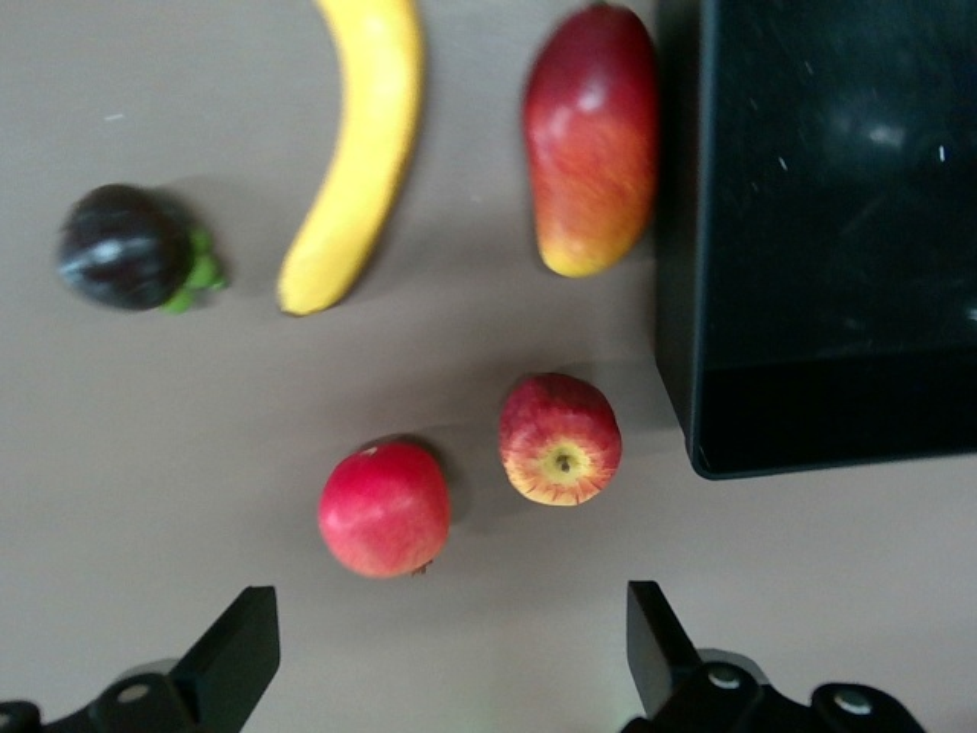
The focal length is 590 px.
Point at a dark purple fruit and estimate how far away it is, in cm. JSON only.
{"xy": [122, 249], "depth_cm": 27.7}
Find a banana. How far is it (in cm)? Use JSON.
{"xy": [357, 153], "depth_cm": 27.6}
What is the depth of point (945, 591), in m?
0.441
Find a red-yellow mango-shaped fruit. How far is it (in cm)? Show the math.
Pixel: (593, 138)
Edge pixels: (524, 140), (658, 140)
Size in pixels = 658 - 524 = 134 px
Physical size ~ 6.0 cm
Distance = focal length * physical size / size in pixels = 590 * 6.0 / 134 = 26.4 cm
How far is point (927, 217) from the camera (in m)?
0.326
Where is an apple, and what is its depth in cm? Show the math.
Pixel: (559, 437)
Edge pixels: (561, 374), (561, 504)
Size in pixels = 504 - 374 = 130 px
Physical size ~ 7.3 cm
Distance = focal length * physical size / size in pixels = 590 * 7.3 / 130 = 33.1 cm
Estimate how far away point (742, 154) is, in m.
0.312
